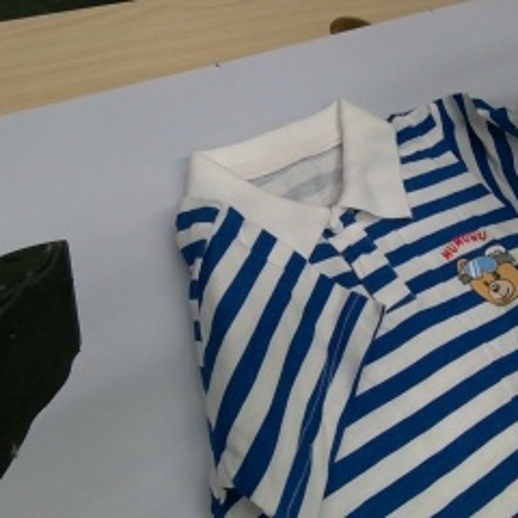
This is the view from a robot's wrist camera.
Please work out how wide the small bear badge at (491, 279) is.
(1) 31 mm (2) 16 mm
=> (1)
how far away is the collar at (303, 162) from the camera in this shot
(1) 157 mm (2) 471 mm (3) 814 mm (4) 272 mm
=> (4)
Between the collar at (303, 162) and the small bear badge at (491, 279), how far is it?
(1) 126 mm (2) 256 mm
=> (1)
